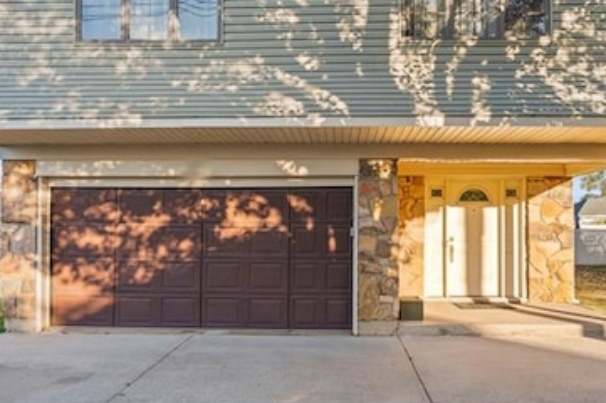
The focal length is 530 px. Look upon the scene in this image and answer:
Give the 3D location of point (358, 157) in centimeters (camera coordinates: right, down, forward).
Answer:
(82, -64, 771)

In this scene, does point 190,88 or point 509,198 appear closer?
point 190,88

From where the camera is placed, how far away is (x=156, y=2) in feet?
24.7

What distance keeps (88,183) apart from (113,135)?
1.23 m

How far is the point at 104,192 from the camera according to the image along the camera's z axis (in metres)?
8.31

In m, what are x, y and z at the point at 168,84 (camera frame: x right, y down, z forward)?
(-1.77, -1.55, 7.30)

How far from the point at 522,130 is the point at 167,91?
4.72 meters

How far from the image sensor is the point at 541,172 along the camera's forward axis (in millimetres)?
9610

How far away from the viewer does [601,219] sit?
31.6 metres

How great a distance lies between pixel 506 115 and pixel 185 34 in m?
4.41

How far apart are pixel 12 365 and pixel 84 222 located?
2.48m

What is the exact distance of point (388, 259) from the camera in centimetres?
761

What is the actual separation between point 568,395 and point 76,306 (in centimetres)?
681

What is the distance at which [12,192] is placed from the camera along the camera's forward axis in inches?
323

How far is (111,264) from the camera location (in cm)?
822

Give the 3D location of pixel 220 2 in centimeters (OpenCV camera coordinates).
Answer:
(-109, -268, 736)

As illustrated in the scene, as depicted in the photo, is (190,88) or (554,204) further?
(554,204)

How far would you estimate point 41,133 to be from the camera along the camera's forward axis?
24.3 feet

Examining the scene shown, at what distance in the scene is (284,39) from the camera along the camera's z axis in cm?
721

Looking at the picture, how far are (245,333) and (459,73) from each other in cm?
472
